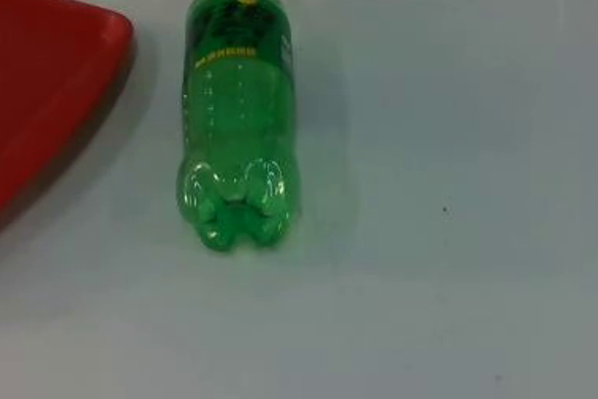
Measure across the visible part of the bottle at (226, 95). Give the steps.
Actual size ~ 6.0 cm
Opposite edges: (182, 95), (293, 95)
Size in the image = 293 - 182 = 111 px
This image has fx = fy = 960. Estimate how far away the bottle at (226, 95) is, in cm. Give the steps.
Distance = focal length * actual size / size in the image = 960 * 6.0 / 111 = 51.9 cm
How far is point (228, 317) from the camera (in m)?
0.486
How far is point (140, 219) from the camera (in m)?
0.531
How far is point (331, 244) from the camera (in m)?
0.517
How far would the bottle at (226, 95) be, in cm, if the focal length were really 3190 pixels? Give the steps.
Distance = focal length * actual size / size in the image = 3190 * 6.0 / 111 = 172.4 cm
